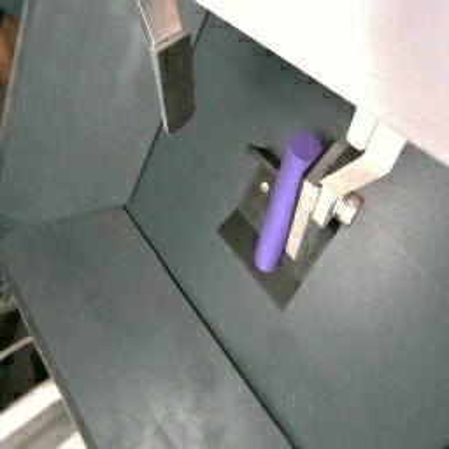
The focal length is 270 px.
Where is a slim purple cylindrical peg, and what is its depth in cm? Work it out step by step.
Location: (281, 204)
Edge pixels: (258, 268), (309, 134)
Apparent span = √((309 − 258)² + (268 − 134)²) = 143 px
Real span ≈ 15.0 cm
Distance = focal length × real span / apparent span = 270 × 15.0 / 143 = 28.3 cm
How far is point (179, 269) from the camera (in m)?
0.47
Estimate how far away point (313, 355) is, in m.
0.37
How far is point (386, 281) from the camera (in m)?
0.32
